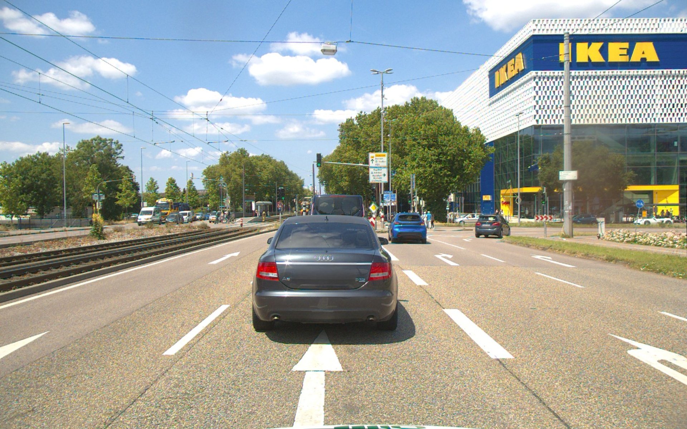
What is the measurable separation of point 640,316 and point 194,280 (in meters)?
8.75

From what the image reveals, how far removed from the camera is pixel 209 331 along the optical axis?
285 inches

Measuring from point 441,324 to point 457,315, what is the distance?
0.67 metres

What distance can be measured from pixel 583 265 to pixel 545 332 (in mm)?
10808

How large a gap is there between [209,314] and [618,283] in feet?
29.2

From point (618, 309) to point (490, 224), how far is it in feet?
98.0

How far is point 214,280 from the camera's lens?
1252cm

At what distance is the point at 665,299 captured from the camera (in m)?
10.2

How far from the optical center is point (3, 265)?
17152mm

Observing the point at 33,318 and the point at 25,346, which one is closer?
the point at 25,346

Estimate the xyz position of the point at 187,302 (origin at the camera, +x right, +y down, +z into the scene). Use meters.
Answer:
(-2.69, 1.45, 9.62)

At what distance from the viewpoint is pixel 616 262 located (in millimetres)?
18150

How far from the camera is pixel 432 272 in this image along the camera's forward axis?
14.5m

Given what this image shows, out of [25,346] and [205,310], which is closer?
[25,346]

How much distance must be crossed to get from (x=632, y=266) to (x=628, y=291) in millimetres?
6045

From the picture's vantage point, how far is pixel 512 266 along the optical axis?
16.3 metres

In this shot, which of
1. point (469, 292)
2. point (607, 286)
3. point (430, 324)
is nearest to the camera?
point (430, 324)

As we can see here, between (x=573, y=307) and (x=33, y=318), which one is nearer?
(x=33, y=318)

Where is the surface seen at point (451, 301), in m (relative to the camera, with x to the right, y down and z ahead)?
(1.74, 1.46, 9.81)

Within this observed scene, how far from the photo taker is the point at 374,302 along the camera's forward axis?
6.51 meters

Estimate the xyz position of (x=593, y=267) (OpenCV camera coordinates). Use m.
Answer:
(7.00, 1.54, 16.54)

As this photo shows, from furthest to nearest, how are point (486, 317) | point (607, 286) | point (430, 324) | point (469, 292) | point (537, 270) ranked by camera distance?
point (537, 270), point (607, 286), point (469, 292), point (486, 317), point (430, 324)

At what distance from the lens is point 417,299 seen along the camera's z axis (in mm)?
9984
